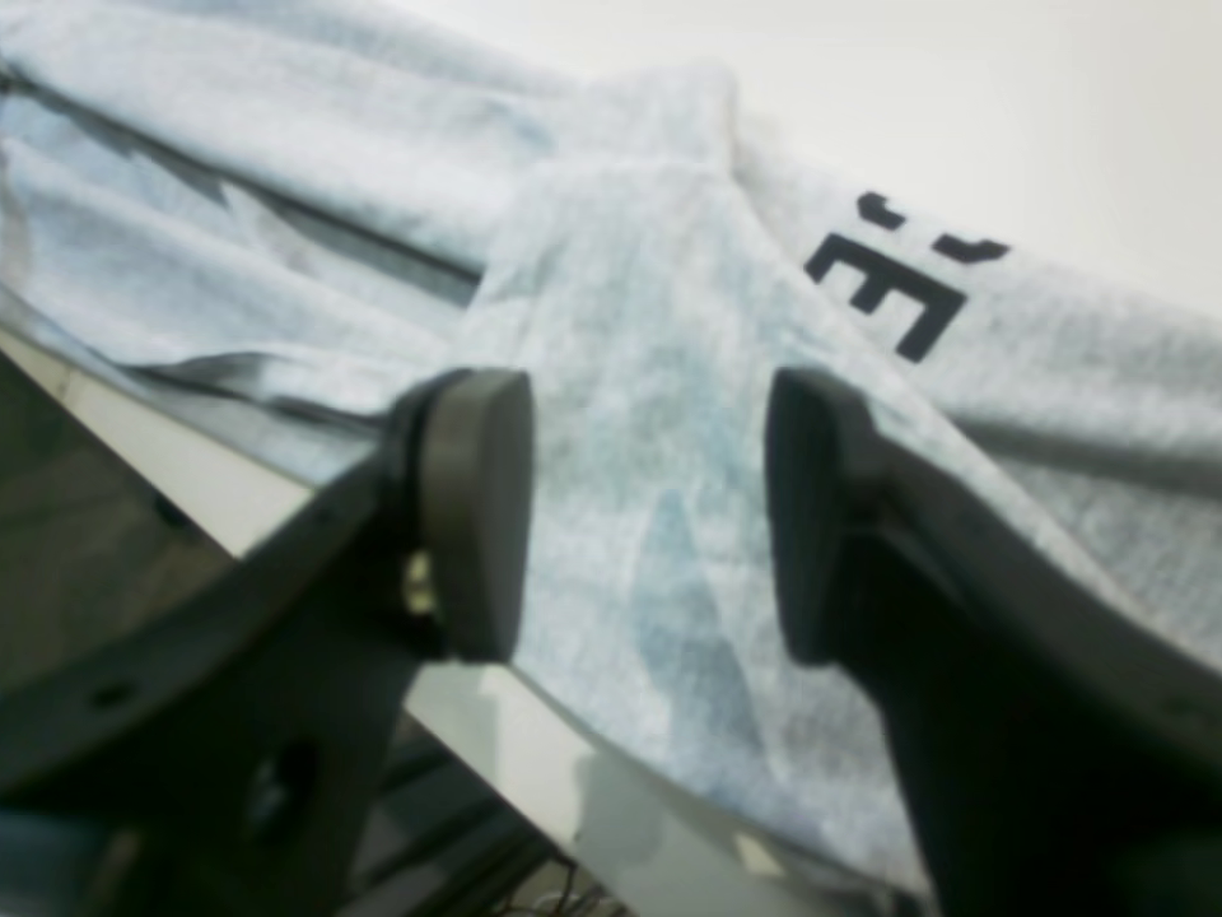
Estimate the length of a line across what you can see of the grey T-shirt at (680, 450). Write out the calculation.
True span ≈ 14.0 cm
Endpoints: (557, 702), (818, 172)
Apparent span = √((818 - 557)² + (702 - 172)²) = 591 px
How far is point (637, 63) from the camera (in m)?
0.21
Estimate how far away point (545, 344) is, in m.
0.17
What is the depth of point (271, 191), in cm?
25.7
